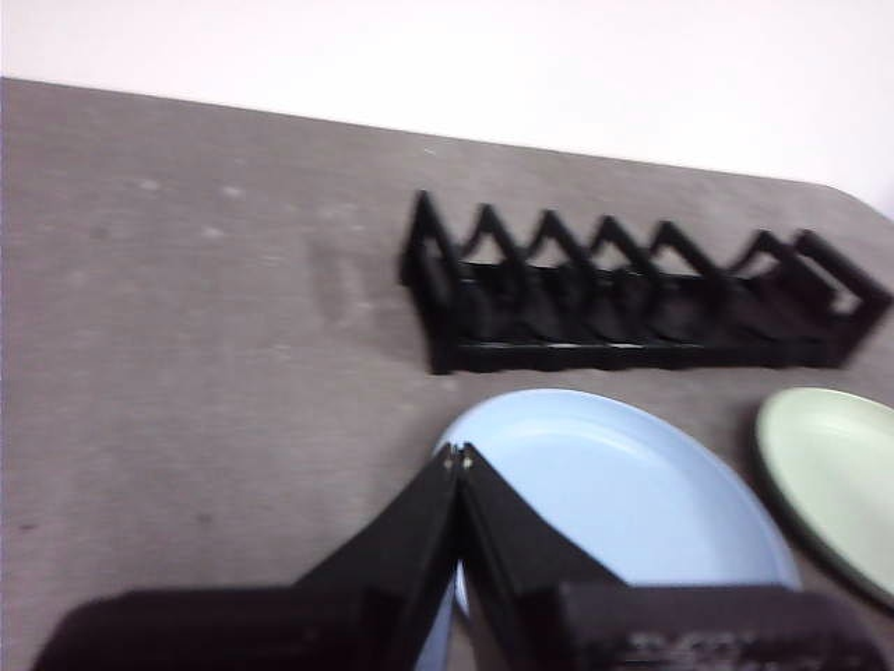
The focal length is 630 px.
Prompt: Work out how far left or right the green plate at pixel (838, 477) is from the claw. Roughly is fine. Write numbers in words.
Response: right by twenty-seven centimetres

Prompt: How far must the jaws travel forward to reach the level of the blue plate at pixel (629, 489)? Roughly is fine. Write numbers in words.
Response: twenty-one centimetres

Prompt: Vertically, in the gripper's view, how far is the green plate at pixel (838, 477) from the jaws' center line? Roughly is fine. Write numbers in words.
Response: down by eighteen centimetres

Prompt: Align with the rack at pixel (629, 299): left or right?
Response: right

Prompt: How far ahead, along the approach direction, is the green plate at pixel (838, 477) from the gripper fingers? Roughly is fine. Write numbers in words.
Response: twenty-seven centimetres

